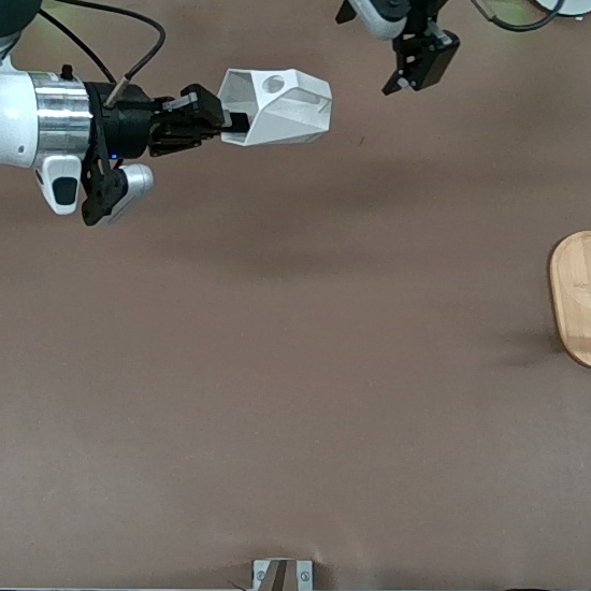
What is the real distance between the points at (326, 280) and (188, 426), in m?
0.31
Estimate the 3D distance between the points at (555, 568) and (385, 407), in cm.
30.9
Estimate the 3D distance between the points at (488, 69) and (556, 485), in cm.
69.3
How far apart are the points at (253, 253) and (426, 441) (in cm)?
39.1
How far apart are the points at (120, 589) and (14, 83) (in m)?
0.72
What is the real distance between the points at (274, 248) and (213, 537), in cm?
44.0
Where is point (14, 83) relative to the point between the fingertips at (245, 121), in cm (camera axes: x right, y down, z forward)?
-19.4, -0.7, -16.7
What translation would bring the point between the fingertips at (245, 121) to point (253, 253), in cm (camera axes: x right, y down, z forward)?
-0.3, 15.6, 36.2
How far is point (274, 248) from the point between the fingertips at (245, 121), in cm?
39.5
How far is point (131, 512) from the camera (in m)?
1.00
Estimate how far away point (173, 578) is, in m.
0.97
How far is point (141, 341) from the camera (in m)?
1.09
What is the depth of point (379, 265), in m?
1.12
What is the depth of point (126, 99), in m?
0.66
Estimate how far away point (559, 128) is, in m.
1.21
